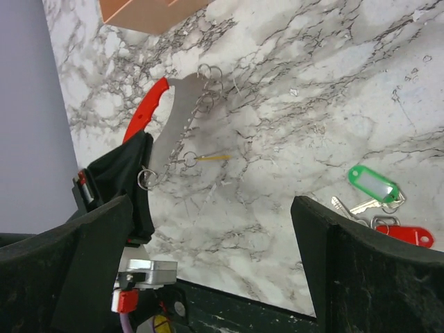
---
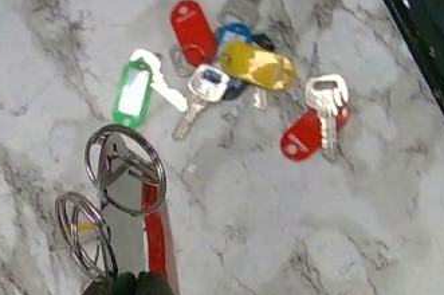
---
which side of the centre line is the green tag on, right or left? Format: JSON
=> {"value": "left"}
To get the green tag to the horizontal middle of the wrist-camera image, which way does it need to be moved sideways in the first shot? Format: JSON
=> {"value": "left"}
